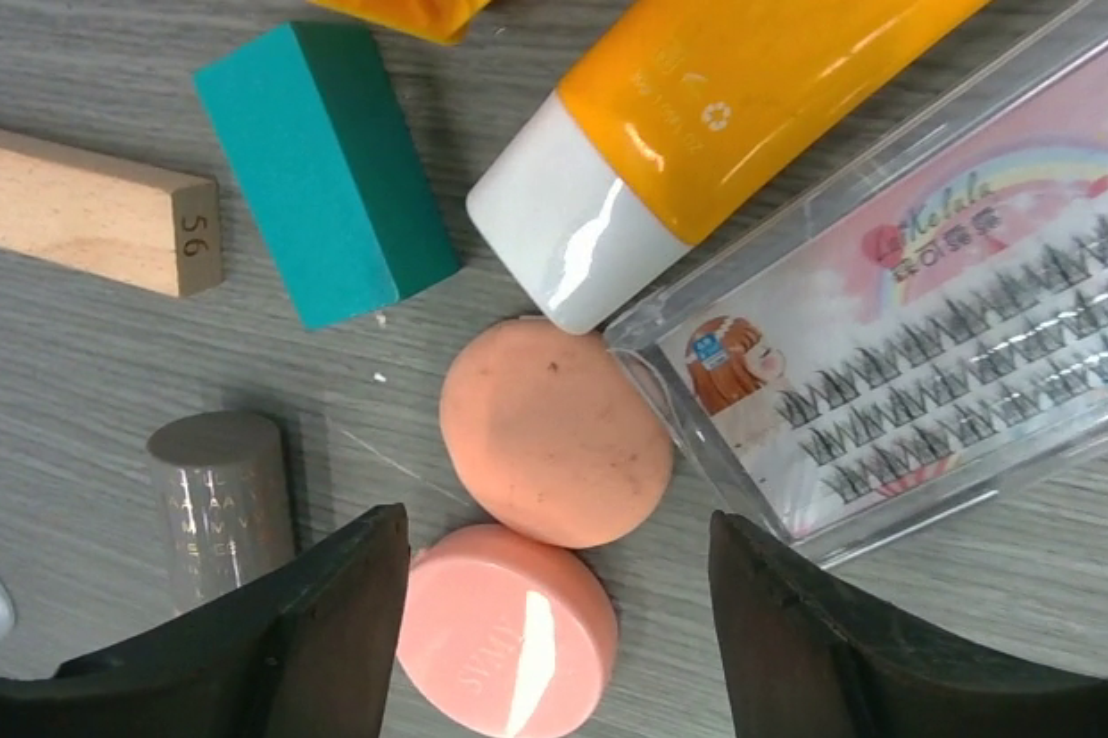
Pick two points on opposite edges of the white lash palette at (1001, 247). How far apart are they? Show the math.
True size ~ 6.6 cm
Opposite edges: (937, 107), (1092, 448)
Apparent size = sqrt((1092 - 937)**2 + (448 - 107)**2) = 375 px
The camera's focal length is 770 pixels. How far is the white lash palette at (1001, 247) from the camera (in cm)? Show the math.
Depth = focal length * true size / apparent size = 770 * 6.6 / 375 = 13.6 cm
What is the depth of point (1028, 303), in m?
0.129
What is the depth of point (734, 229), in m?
0.141
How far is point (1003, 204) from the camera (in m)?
0.124
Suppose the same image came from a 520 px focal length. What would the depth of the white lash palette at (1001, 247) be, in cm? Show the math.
Depth = focal length * true size / apparent size = 520 * 6.6 / 375 = 9.2 cm
